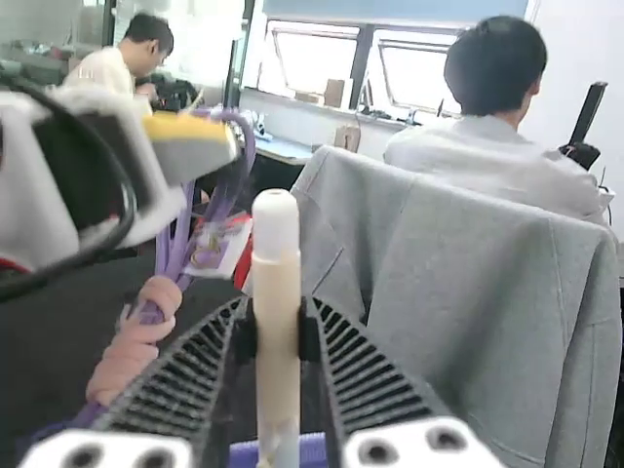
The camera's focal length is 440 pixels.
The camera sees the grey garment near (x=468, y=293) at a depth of 23.8 in.
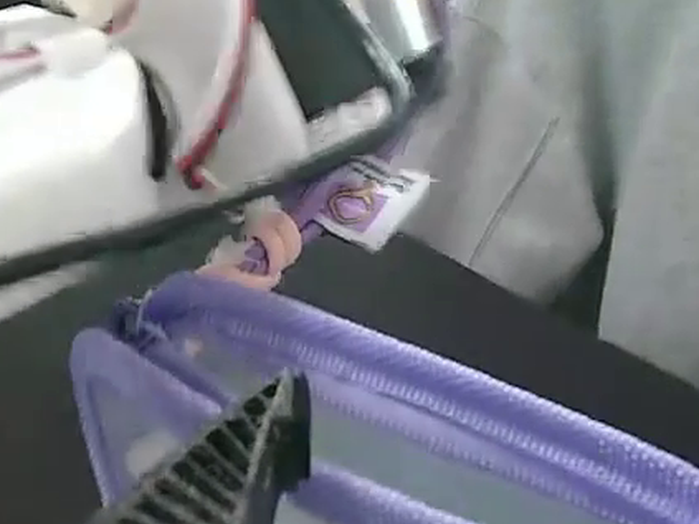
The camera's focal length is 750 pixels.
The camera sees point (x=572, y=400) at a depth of 16.0 in.
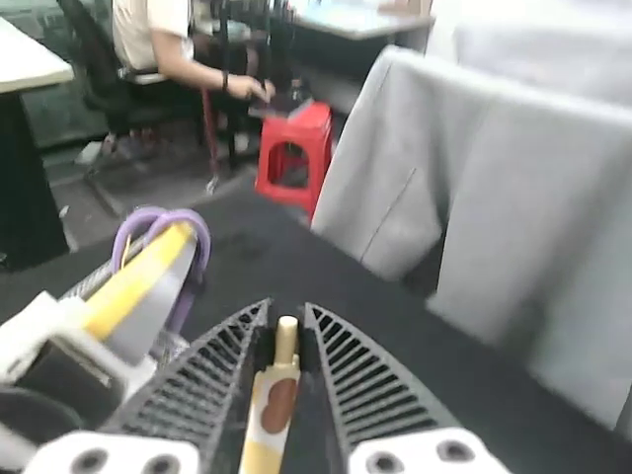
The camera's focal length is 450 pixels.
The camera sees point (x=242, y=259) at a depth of 24.5 in.
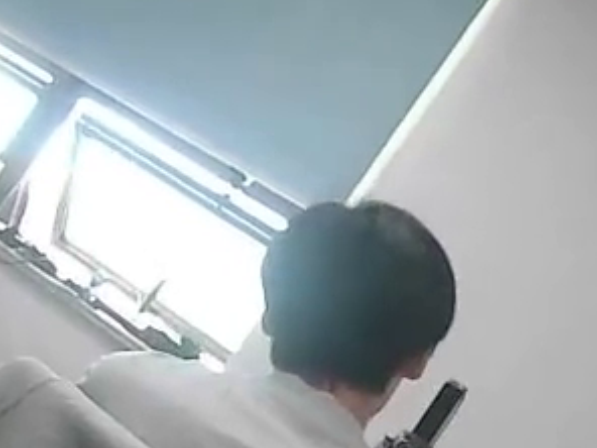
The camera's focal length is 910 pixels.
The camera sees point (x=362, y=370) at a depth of 28.9 in.
